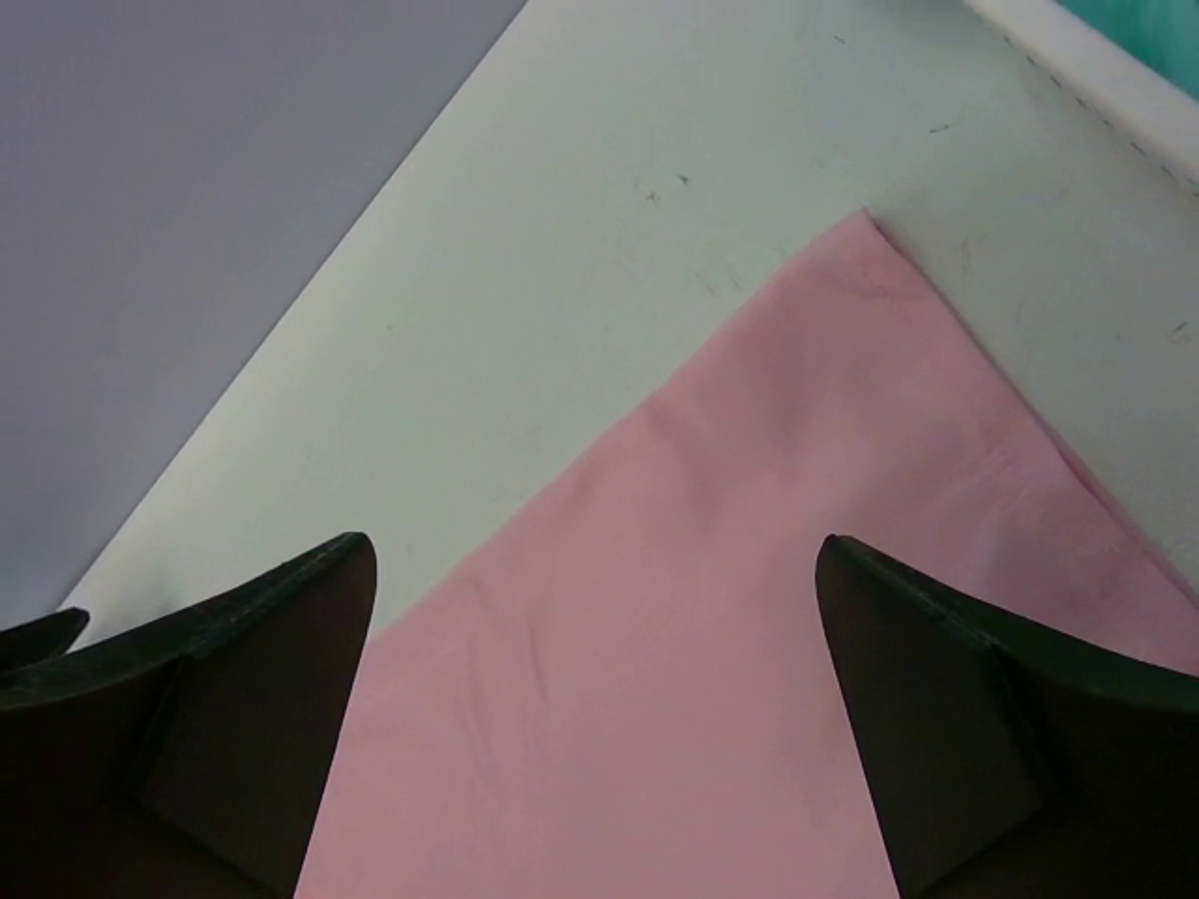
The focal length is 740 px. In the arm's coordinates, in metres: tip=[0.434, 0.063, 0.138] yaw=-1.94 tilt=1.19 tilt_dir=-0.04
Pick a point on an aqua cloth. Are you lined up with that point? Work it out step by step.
Aqua cloth: pixel (1143, 36)
Where the gripper would land if lowered straight down: (828, 566)
Offset right in the picture ≈ 0.105 m
Offset up in the picture ≈ 0.133 m
Picture right, in the arm's axes = (cos(yaw), sin(yaw)) = (cos(-1.94), sin(-1.94)) = (-0.361, -0.933)
Picture up, in the arm's axes = (-sin(yaw), cos(yaw)) = (0.933, -0.361)
Move = offset right * picture right + offset up * picture up = 0.105 * (-0.361, -0.933) + 0.133 * (0.933, -0.361) = (0.086, -0.146) m
New position = tip + move = (0.434, 0.063) + (0.086, -0.146) = (0.520, -0.083) m
Distance to move = sqrt(0.086^2 + (-0.146)^2) = 0.169 m
Lined up (within 0.02 m)? 0.169 >= 0.02, so no
